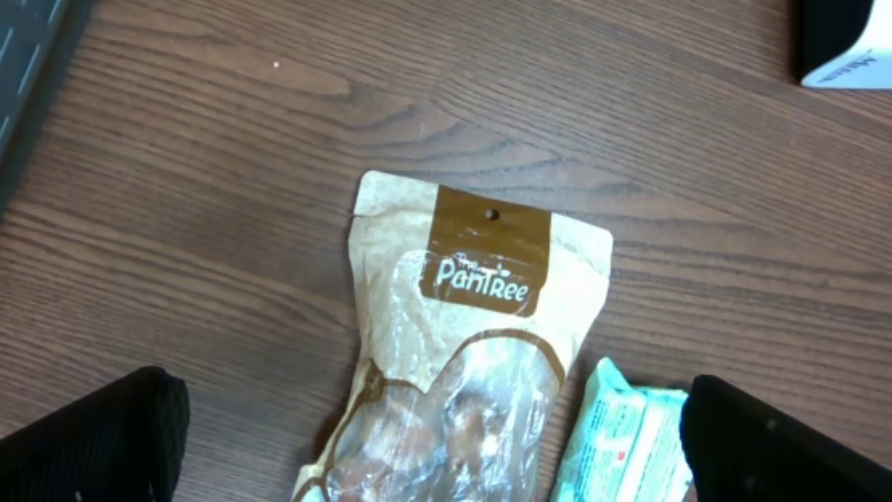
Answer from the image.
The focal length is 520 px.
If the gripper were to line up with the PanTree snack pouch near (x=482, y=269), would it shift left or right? right
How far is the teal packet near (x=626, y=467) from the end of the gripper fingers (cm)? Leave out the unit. 24.7
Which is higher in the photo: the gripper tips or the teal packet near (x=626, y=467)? the gripper tips
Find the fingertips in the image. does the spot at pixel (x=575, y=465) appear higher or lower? lower
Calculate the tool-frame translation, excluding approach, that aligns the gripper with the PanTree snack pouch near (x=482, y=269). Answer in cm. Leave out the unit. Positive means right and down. (3.0, 8.0)
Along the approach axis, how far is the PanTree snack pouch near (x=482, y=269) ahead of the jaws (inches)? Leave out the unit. 6.7
